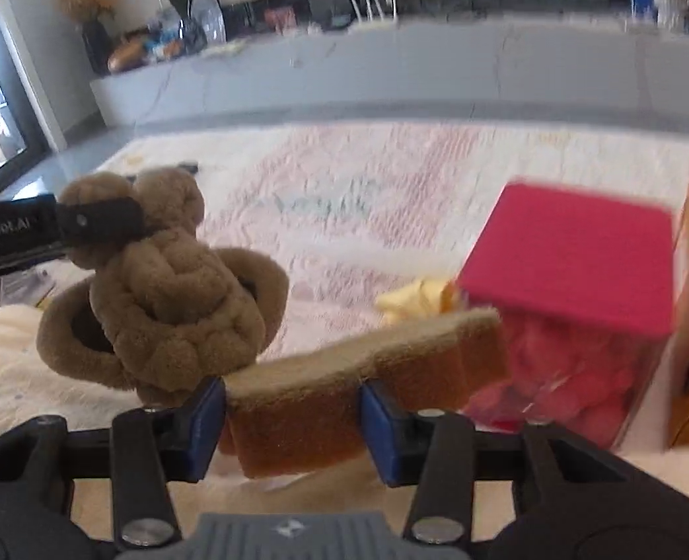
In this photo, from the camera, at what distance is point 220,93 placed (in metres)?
2.161

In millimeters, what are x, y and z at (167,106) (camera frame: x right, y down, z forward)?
(-903, -901, 2323)

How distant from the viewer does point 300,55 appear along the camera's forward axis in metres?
1.889

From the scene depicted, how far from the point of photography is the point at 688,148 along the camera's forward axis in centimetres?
52.2

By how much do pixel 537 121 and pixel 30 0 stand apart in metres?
2.633

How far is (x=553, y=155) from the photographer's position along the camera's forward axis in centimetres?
55.8

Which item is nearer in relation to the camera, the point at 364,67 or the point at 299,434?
the point at 299,434

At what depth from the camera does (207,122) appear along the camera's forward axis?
7.183ft

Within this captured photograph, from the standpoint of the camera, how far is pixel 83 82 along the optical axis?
8.053 ft

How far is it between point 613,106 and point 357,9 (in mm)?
1114

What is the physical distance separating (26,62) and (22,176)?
2.224 feet

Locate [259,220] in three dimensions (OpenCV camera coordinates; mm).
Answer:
(-97, -69, 561)

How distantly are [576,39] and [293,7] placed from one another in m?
1.254

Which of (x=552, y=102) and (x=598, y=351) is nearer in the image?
(x=598, y=351)

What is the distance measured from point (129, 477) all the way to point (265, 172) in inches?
24.36

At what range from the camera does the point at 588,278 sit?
0.746 feet

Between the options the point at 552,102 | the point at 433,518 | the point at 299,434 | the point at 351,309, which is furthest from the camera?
the point at 552,102

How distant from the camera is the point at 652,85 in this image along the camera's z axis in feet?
4.612

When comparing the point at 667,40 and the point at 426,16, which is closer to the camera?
the point at 667,40

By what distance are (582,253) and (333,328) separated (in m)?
0.219

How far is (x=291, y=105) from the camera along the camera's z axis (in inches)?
81.46

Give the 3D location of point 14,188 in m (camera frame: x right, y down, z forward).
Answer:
(-1.854, -0.517, 2.302)

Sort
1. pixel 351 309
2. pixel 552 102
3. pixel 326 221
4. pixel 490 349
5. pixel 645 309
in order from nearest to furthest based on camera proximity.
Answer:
pixel 490 349 < pixel 645 309 < pixel 351 309 < pixel 326 221 < pixel 552 102
